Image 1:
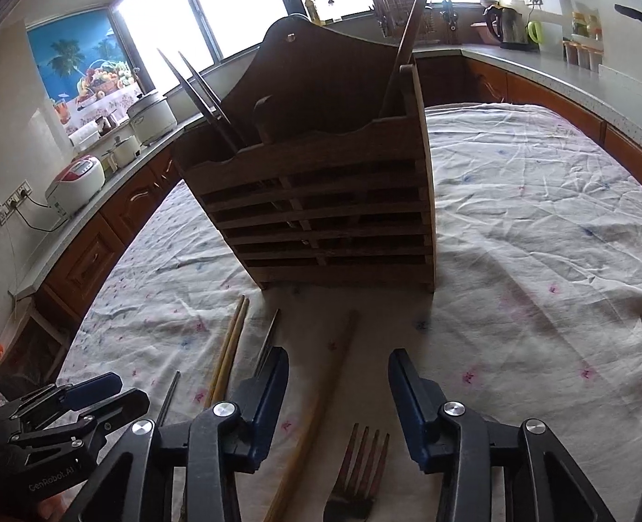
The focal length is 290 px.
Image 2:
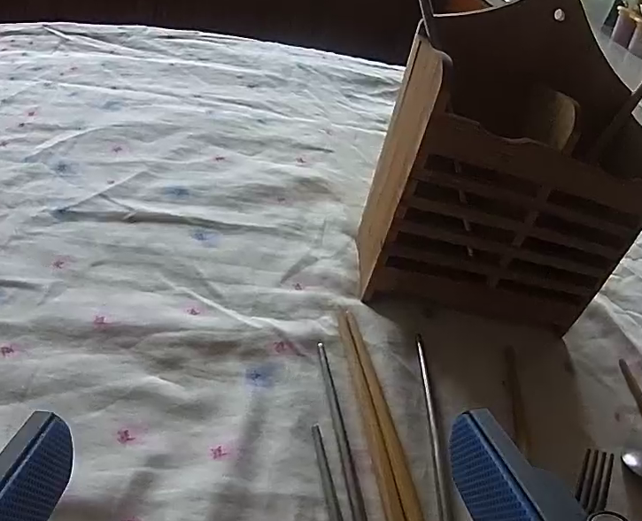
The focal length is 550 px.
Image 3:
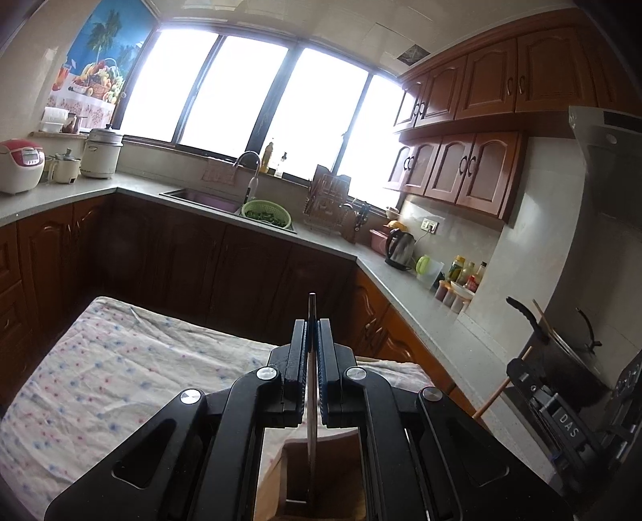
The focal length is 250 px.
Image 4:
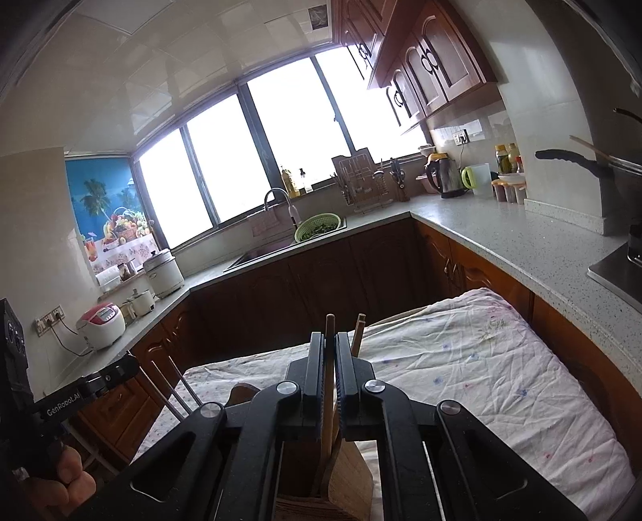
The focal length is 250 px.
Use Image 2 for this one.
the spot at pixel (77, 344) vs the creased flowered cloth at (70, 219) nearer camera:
the spot at pixel (77, 344)
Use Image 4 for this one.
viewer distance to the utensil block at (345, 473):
143 mm
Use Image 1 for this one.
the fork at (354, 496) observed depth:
104 mm
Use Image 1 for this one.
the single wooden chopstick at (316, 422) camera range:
140 mm
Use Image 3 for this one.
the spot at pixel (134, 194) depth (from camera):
1037 mm
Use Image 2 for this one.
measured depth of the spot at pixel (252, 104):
435 mm
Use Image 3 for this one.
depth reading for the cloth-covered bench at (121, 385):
244 mm
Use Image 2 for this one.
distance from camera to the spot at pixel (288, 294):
285 mm
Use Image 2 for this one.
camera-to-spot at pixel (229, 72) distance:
470 mm
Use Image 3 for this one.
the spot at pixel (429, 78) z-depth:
1183 mm
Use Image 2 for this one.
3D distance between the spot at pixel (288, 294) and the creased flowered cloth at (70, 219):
129 mm
